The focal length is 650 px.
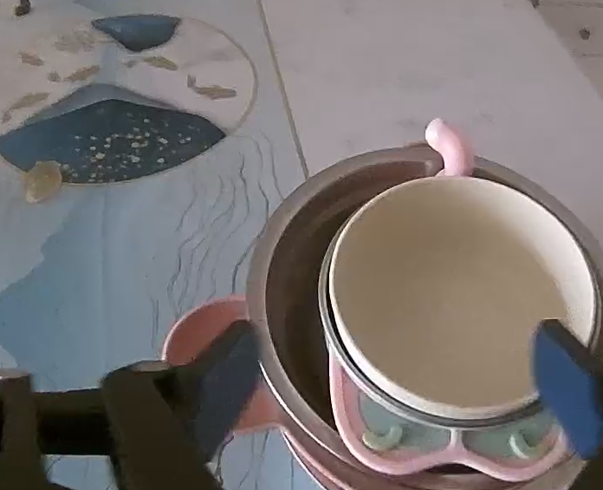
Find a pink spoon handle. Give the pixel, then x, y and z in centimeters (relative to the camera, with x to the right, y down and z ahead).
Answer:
(450, 146), at (7.6, -5.0, 32.2)

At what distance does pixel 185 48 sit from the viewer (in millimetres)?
589

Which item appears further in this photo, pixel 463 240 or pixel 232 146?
pixel 232 146

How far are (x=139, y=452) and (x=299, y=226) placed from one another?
24.9 cm

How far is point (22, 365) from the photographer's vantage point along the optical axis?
1.194 feet

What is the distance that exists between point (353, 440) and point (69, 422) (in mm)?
174

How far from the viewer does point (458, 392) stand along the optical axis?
239 millimetres

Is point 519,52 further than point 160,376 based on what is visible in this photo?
Yes

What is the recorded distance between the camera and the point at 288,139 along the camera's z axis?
20.02 inches

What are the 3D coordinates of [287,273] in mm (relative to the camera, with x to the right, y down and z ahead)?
(-7, 14, 314)

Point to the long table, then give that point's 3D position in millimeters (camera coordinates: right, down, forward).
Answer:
(387, 16), at (88, -240, 649)

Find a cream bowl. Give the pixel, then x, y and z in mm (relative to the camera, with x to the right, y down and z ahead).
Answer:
[460, 284], at (67, 18, 271)

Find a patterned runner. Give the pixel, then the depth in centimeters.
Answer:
[101,85], 54.6 centimeters

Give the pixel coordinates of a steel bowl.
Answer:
[301, 284]

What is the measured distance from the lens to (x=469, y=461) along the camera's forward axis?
242 mm

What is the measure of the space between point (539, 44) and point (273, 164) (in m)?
0.340

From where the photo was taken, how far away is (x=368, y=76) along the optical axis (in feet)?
1.875

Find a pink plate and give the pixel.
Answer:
[205, 336]

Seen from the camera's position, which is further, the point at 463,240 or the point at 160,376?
the point at 463,240

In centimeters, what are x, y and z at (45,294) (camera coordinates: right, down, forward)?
(-16.7, 3.5, 39.9)

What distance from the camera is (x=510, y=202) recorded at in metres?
0.285

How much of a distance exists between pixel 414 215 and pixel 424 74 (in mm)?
331

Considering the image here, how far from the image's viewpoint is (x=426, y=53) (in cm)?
60.4
